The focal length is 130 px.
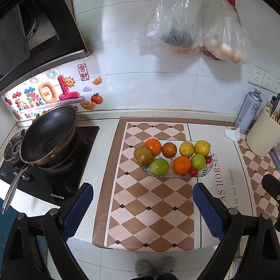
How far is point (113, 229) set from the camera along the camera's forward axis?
0.328m

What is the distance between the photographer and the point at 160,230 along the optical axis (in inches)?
12.62

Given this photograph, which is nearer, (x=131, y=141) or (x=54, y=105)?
(x=131, y=141)

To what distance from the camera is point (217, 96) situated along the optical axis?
1.691 feet

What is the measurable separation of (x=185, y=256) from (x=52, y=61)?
4.878 ft

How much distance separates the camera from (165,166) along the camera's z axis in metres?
0.407

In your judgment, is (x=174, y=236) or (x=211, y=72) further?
(x=211, y=72)

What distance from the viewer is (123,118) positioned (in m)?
0.654

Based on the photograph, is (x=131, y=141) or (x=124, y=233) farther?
(x=131, y=141)

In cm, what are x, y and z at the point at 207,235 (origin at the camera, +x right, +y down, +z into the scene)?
(20.7, 29.2, 28.6)

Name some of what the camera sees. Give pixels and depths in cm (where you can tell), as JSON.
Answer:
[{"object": "patterned oval plate", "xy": [204, 171], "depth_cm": 41.8}, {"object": "black wok", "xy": [49, 134], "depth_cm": 52.5}, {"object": "spray can", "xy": [248, 110], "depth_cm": 45.3}, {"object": "cream utensil holder", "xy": [266, 133]}, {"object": "brownish pear", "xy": [143, 155], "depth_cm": 40.0}]

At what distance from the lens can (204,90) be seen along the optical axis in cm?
50.5

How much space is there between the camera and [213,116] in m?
0.594

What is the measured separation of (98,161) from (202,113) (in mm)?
530

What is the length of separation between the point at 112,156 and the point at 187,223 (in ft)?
1.188

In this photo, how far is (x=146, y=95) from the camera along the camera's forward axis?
1.844 feet

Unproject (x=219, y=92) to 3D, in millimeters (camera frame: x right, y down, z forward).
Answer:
(361, -221, 498)

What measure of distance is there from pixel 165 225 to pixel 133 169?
0.736 ft
